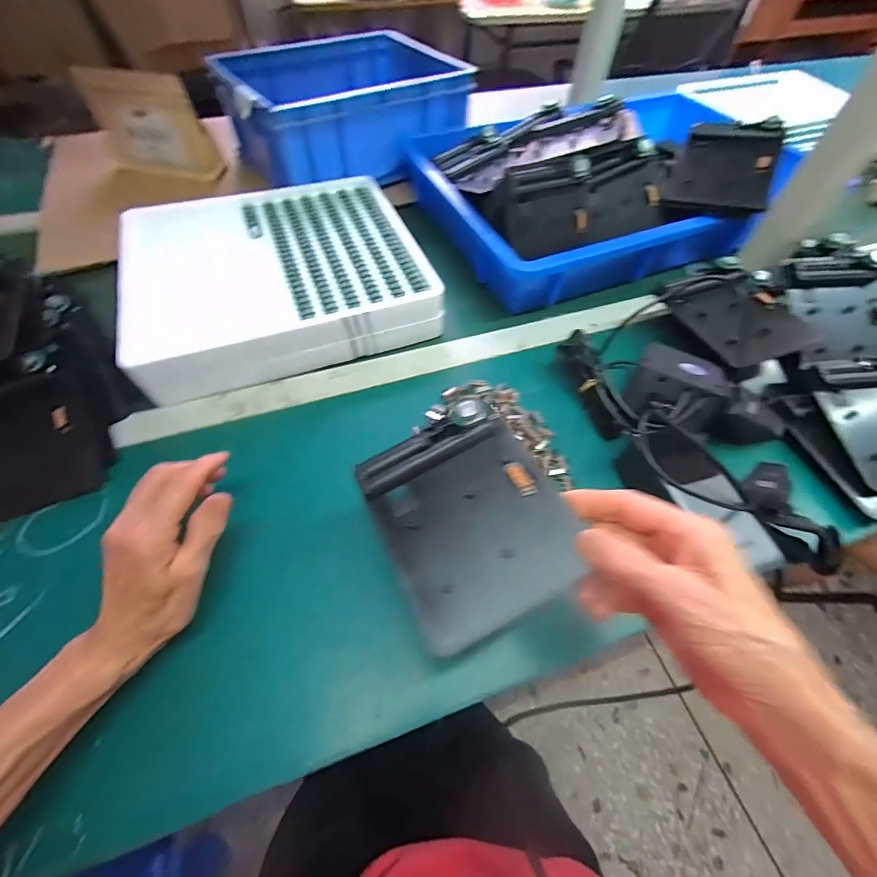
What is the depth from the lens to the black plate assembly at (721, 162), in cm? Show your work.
Edge pixels: (667, 173), (774, 172)
Physical size across the view ≈ 13.3 cm
Size in pixels = √((774 − 667)² + (173 − 172)²) = 107 px
Focal length ≈ 410 px
Distance = focal length × physical size / size in pixels = 410 × 13.3 / 107 = 51.0 cm
